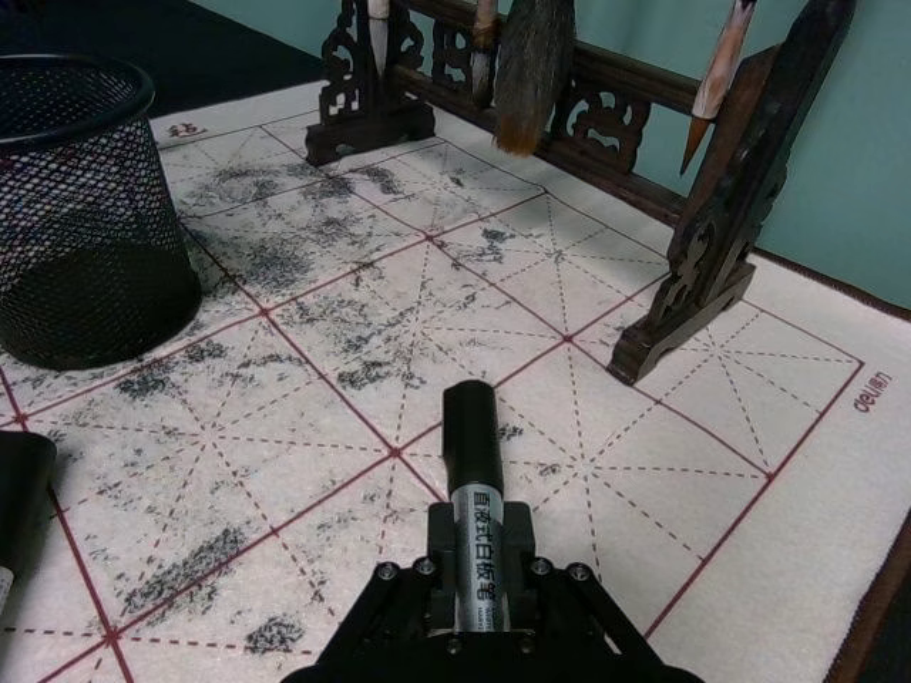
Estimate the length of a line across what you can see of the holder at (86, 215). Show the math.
Actual size ≈ 12.6 cm
Opposite edges: (101, 59), (101, 366)
Size in the image = 366 − 59 = 307 px
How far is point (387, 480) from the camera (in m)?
0.20
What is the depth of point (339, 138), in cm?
37.3
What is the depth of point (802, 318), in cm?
27.8
